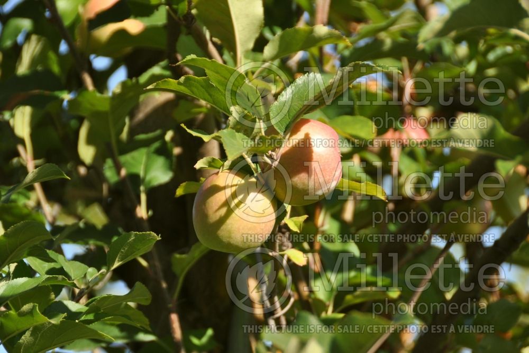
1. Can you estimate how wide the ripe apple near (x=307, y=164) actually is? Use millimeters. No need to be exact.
around 67 millimeters
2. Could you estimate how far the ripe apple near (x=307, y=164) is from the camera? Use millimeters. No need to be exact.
around 715 millimeters
